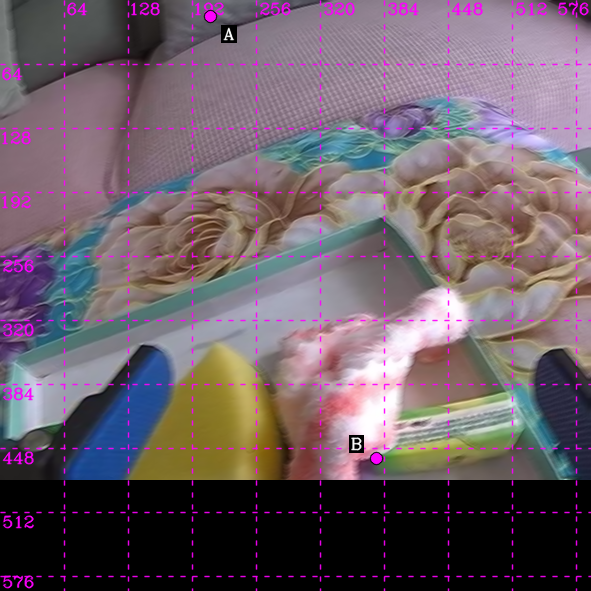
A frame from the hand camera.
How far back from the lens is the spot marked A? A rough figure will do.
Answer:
64 centimetres
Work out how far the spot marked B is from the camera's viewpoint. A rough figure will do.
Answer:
16 centimetres
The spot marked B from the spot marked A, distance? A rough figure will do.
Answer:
68 centimetres
